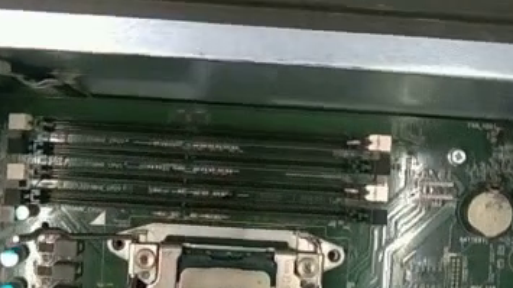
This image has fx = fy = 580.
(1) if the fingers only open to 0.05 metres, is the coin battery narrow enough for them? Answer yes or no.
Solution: Yes
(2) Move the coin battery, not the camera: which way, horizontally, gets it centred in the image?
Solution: Left
